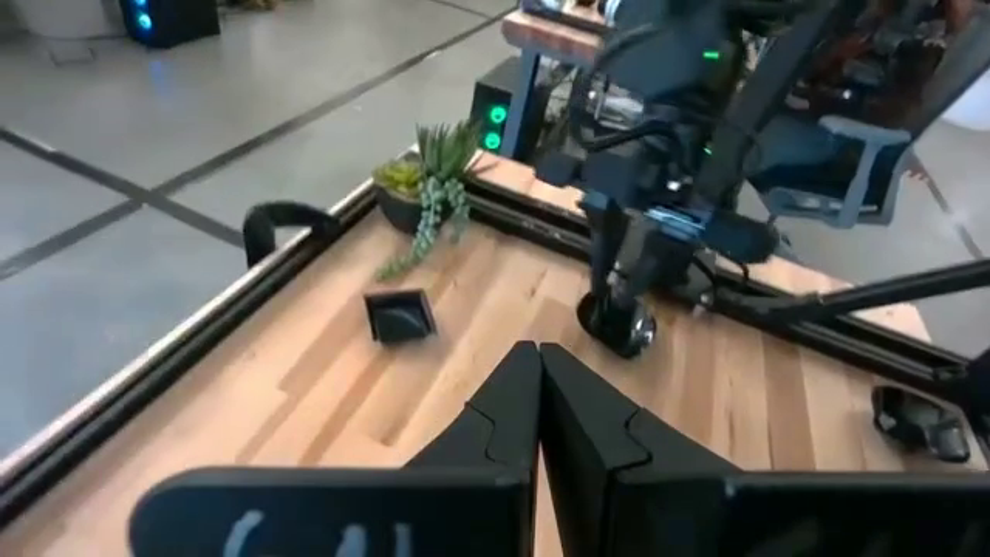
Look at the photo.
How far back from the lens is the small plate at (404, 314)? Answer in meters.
0.496 meters.
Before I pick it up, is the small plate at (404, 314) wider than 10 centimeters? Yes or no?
No.
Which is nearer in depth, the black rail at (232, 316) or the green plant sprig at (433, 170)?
The black rail.
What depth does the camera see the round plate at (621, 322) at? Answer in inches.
20.2 inches.
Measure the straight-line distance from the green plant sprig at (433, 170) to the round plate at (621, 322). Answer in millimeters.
267 millimeters.
